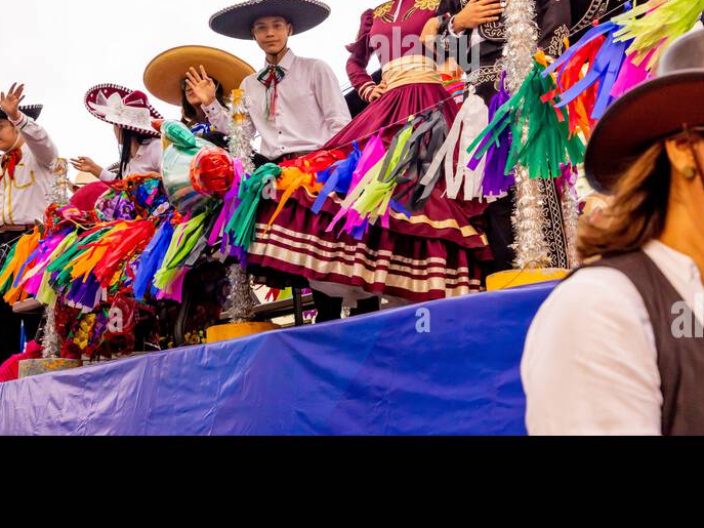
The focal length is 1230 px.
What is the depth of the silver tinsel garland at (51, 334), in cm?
683.2
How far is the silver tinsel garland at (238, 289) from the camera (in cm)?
548.8
